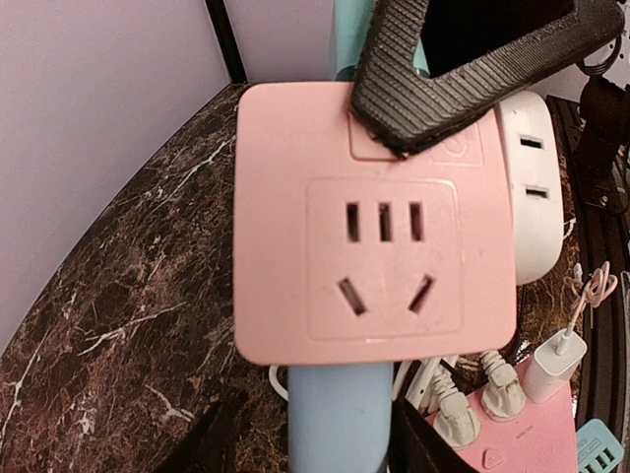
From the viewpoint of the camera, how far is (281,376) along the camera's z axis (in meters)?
0.29

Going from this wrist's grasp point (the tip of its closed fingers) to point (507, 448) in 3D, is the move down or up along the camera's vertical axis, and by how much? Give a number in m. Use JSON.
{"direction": "down", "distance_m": 0.091}

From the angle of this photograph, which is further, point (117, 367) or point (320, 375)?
point (117, 367)

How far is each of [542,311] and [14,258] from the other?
2.347ft

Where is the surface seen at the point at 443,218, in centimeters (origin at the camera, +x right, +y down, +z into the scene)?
(2.7, -0.4, 6.3)

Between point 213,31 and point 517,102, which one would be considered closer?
point 517,102

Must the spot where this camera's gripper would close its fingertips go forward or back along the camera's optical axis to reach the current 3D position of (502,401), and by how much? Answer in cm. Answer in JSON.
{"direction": "forward", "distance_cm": 9.6}

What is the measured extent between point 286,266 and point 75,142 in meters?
0.58

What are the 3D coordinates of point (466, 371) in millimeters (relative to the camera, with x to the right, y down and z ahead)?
(141, 118, 261)

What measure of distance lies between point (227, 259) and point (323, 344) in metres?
0.35

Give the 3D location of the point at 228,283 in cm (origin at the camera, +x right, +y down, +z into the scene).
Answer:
(-8.8, 5.2, 37.5)

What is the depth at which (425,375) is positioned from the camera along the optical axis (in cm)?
22.0

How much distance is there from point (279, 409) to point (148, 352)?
164 mm

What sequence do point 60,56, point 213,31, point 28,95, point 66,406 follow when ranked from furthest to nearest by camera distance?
1. point 213,31
2. point 60,56
3. point 28,95
4. point 66,406

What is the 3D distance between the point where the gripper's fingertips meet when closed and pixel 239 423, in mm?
223

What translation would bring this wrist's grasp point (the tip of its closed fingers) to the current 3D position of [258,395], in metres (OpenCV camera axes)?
(-0.047, 0.092, 0.195)

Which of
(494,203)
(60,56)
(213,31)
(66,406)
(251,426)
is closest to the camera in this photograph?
(494,203)

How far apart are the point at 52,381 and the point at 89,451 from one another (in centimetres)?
11.8

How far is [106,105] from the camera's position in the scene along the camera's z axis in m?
0.50

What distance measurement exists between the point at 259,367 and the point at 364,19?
29.7cm

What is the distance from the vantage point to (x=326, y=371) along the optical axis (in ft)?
0.23

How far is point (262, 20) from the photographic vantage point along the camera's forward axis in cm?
65.8

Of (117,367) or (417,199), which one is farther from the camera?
(117,367)

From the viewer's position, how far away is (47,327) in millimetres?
379

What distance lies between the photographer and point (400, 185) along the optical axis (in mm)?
64

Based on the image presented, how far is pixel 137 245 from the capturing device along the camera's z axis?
1.455 ft

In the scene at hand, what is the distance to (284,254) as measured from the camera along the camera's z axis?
2.48 inches
